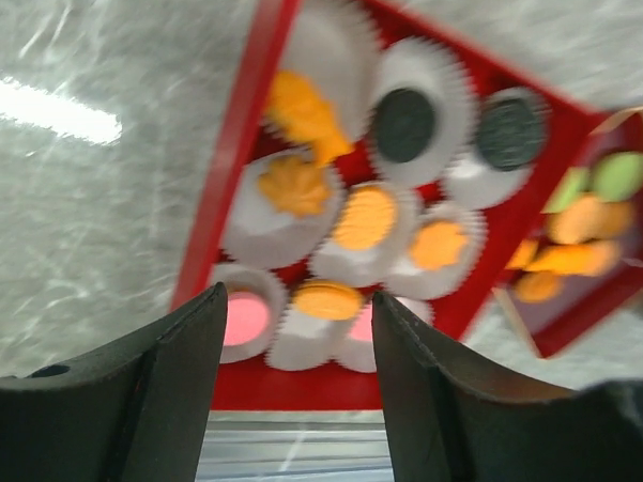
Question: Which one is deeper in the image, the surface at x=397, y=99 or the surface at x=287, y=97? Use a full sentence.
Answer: Looking at the surface at x=287, y=97 and the surface at x=397, y=99, the one further back is the surface at x=397, y=99.

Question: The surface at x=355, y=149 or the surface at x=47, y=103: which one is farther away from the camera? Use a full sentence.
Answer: Of the pair the surface at x=355, y=149 and the surface at x=47, y=103, the one farther out is the surface at x=355, y=149.

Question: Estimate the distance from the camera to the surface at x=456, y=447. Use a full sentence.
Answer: The surface at x=456, y=447 has a depth from the camera of 0.061 m.

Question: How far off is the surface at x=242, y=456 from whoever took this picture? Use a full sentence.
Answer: Looking through the camera, the surface at x=242, y=456 is about 0.397 m away.

